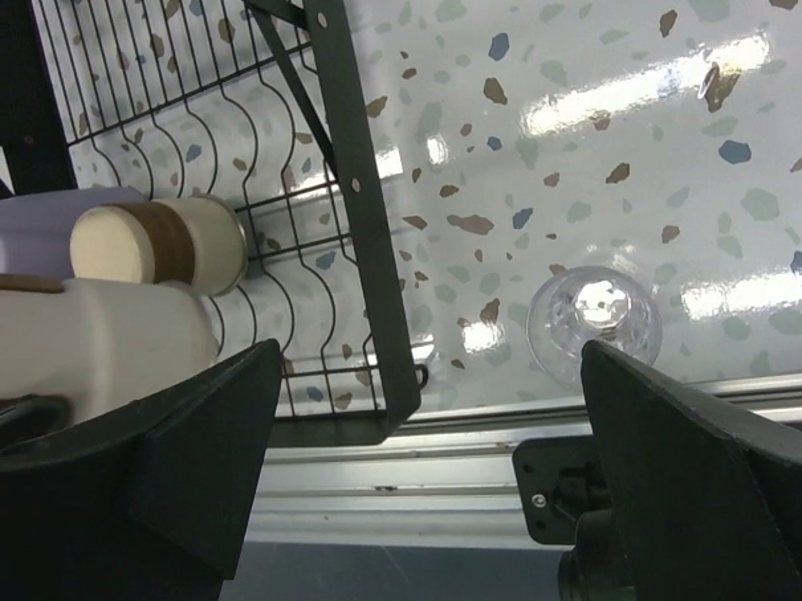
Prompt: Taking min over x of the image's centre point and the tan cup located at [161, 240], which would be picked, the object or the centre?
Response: The object.

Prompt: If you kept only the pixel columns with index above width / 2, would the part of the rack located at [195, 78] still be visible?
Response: No.

